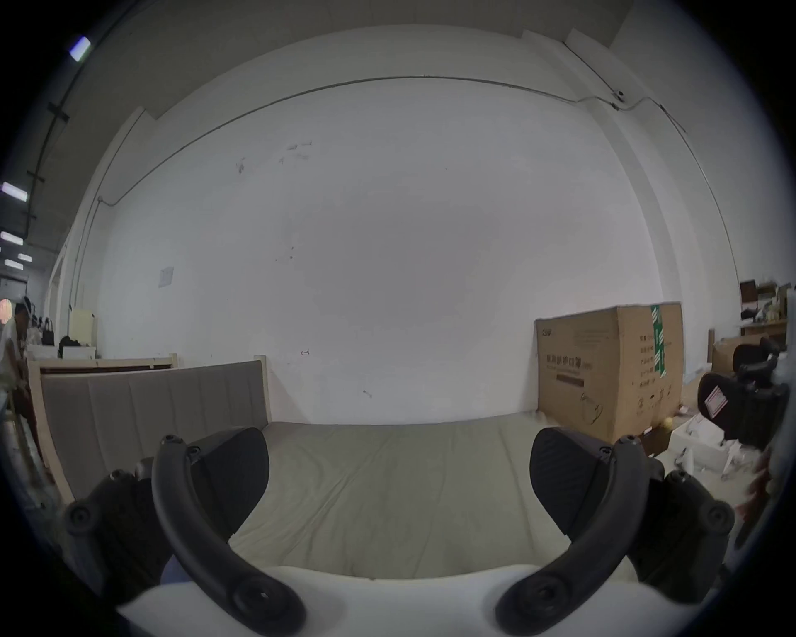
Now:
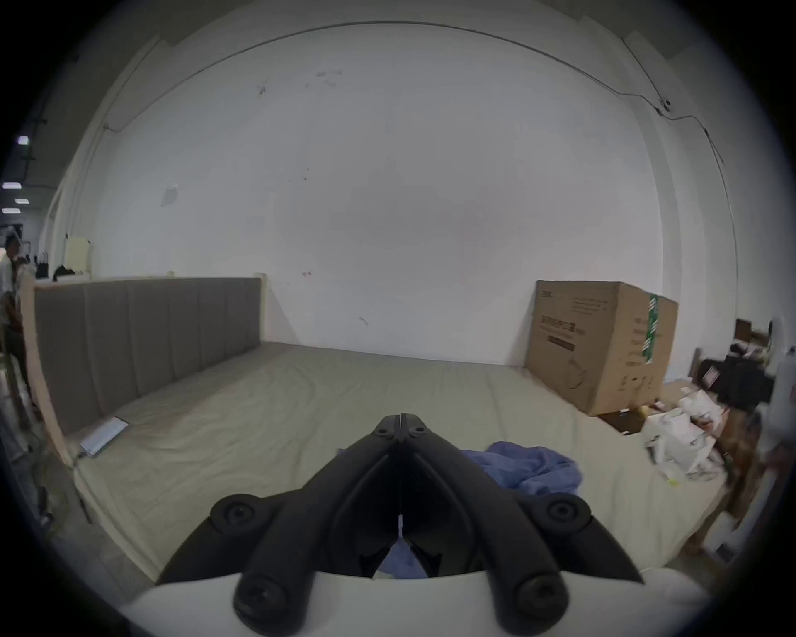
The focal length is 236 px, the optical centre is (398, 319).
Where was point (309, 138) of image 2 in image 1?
[290, 216]
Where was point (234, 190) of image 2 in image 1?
[226, 273]
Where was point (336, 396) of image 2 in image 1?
[346, 477]
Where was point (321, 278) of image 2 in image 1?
[319, 356]
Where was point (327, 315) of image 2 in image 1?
[330, 391]
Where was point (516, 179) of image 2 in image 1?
[495, 222]
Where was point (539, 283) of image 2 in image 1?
[537, 322]
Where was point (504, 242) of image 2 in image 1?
[495, 289]
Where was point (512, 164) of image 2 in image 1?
[489, 207]
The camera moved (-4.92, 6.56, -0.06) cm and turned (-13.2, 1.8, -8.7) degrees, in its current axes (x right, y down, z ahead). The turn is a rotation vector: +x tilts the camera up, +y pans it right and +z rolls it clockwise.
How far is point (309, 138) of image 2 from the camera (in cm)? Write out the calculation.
Match in image 1: (290, 216)
Lens distortion: too large to triangulate
Estimated depth ≈ 106.3 cm
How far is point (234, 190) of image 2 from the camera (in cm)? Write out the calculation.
Match in image 1: (226, 273)
Lens distortion: too large to triangulate
Estimated depth ≈ 110.8 cm
